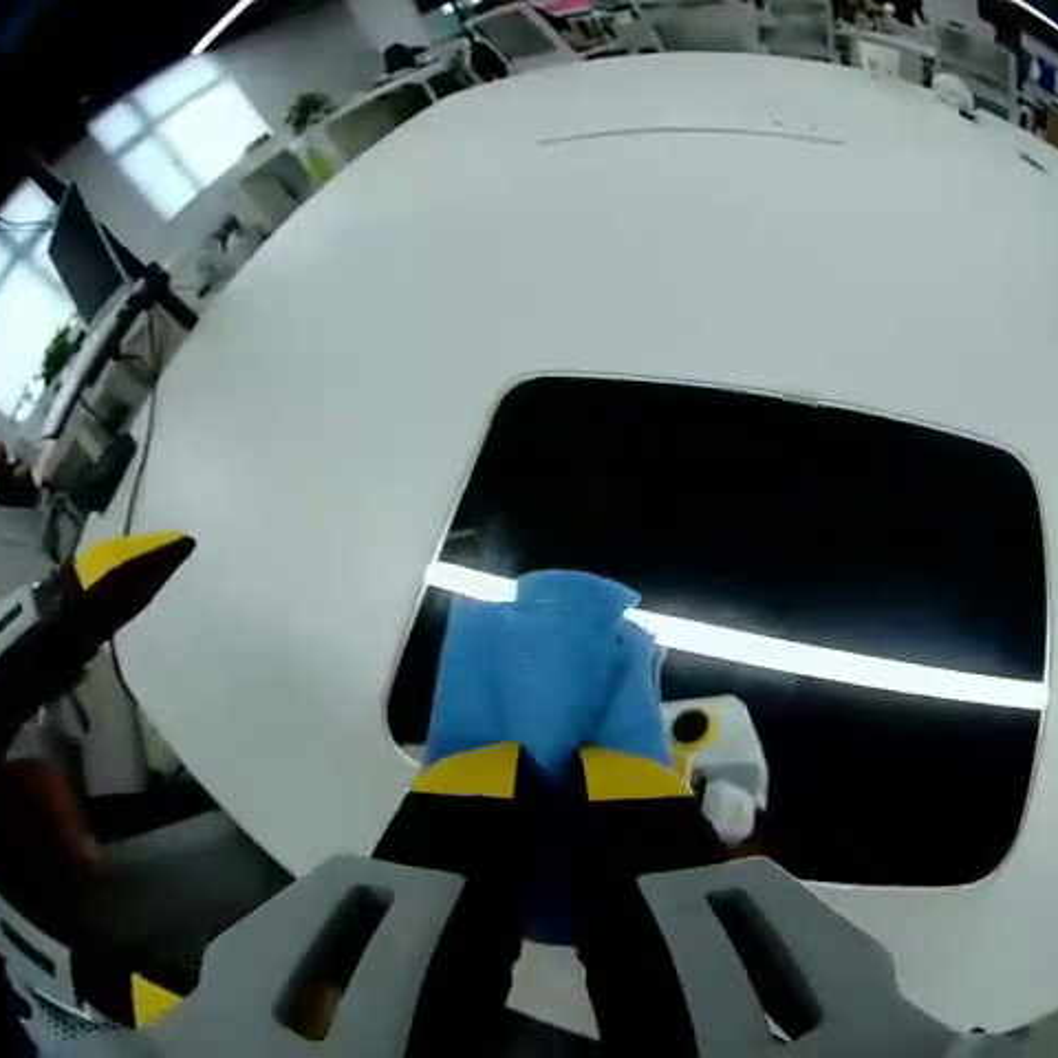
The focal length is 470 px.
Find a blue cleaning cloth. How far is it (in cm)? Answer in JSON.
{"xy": [547, 671], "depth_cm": 10.7}
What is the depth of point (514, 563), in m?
0.161
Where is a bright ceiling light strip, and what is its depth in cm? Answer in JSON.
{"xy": [679, 633], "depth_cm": 13.4}
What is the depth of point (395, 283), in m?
0.284
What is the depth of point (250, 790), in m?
0.166
